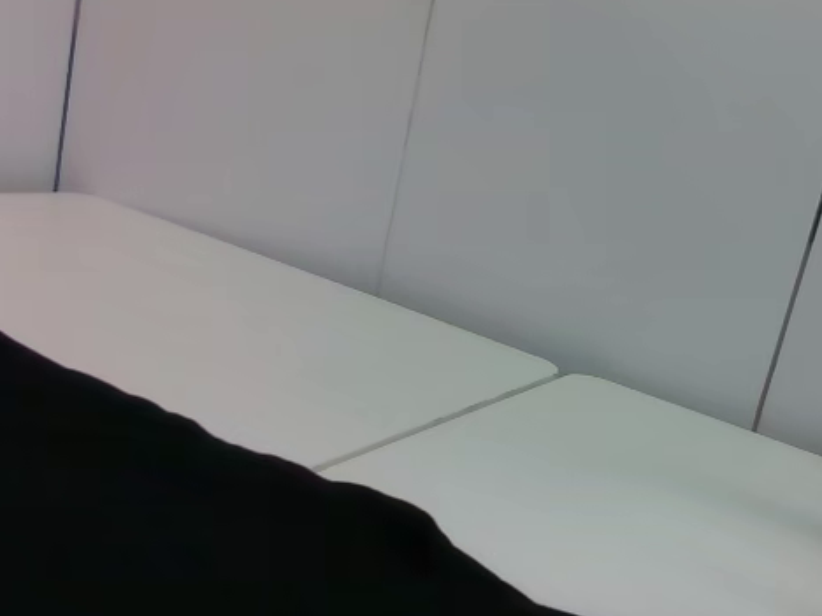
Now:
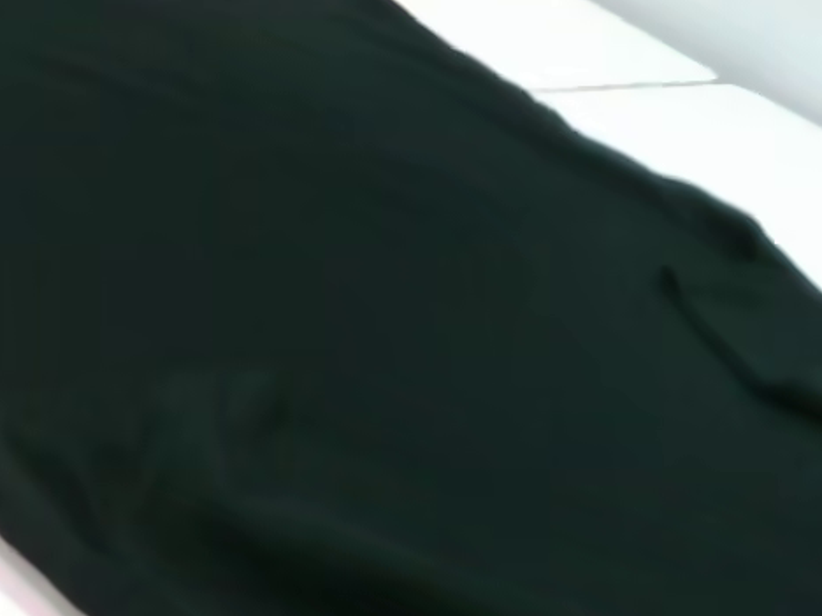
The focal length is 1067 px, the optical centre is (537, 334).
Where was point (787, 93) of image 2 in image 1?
[634, 370]
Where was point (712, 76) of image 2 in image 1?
[552, 370]
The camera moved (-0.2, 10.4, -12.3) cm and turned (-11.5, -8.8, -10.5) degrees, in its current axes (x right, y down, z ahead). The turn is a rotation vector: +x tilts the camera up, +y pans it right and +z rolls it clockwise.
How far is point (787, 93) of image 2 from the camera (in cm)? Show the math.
Match in image 1: (634, 370)
Lens distortion: small
With the camera's turn undone = (634, 370) rotated by (11.5, 8.8, 10.5) degrees = (816, 186)
Disparity in y = 186 − 93 = 93 px
Pixels from centre = 186 − 334 = -148 px
Depth = (focal length × move down − pixels from centre × move ahead) ÷ disparity = (1067 × 10.4 − (-148) × (-12.3)) ÷ 93 = (11096.8 − 1820.4) ÷ 93 = 9276.4 ÷ 93 = 99.7 cm
